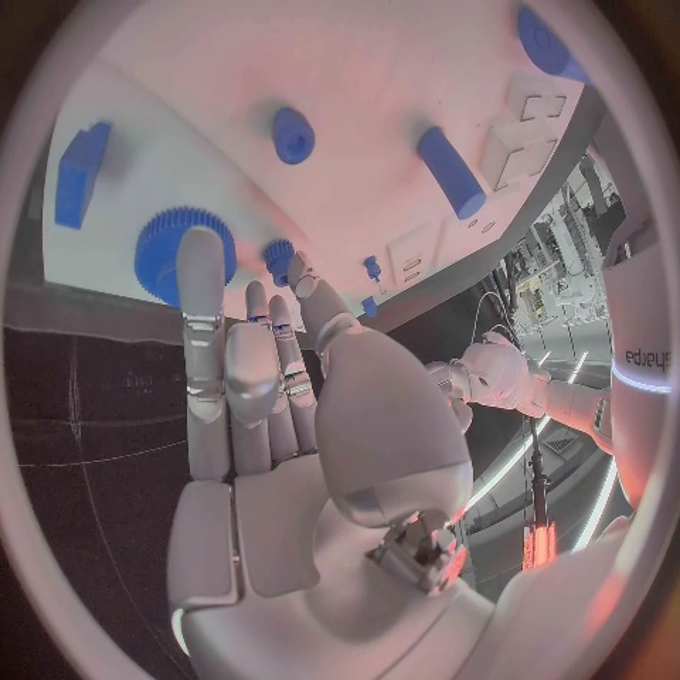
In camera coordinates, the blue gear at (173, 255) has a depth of 3.0 inches.
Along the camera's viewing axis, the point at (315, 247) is 5.6 inches out.
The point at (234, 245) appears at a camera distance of 4.0 inches.
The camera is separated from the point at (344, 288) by 9.3 inches.
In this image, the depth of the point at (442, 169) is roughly 2.7 inches.
